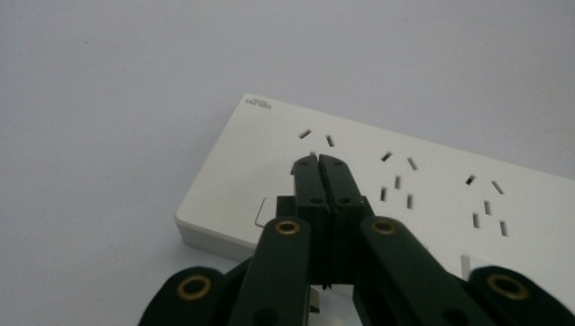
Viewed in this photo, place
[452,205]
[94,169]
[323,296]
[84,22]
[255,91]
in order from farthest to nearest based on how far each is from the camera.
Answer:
[84,22] → [255,91] → [94,169] → [452,205] → [323,296]

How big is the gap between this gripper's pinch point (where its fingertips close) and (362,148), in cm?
5.2

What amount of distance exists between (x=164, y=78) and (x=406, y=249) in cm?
19.7

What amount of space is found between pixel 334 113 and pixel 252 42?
9.7 cm

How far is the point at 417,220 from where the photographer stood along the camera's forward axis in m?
0.132

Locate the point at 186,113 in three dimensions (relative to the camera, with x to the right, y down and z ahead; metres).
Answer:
(-0.064, -0.032, 0.189)

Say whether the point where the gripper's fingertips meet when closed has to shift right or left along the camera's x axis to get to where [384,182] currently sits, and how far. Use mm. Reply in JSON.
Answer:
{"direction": "right", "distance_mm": 37}

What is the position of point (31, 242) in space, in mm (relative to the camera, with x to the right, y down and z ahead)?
(-117, 37, 134)

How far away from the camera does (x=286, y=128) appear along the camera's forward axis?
157 millimetres

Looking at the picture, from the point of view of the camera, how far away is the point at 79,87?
19.3 cm

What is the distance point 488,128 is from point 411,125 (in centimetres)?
5.9

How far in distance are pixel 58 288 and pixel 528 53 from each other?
387 mm

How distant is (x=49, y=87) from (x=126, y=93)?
0.161 ft

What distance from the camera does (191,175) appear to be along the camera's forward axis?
6.39 inches

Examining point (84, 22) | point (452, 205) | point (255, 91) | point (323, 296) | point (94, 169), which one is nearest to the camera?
point (323, 296)

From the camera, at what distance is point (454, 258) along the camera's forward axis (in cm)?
12.3

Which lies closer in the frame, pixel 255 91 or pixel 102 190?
pixel 102 190

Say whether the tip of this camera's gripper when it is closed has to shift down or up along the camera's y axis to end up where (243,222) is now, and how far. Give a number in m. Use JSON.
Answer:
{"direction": "down", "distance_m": 0.018}

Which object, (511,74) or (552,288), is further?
(511,74)

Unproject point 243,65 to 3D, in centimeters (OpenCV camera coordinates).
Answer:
(-3.2, -7.3, 22.3)

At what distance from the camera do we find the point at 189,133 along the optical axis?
0.179 m

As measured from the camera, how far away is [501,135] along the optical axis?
20.5cm

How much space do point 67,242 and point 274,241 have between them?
0.399 ft

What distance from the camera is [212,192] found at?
0.131 meters

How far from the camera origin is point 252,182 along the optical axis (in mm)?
135

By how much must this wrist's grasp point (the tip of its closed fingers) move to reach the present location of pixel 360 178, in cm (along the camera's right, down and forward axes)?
(2.5, 0.1, 3.0)

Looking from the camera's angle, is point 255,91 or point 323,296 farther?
point 255,91
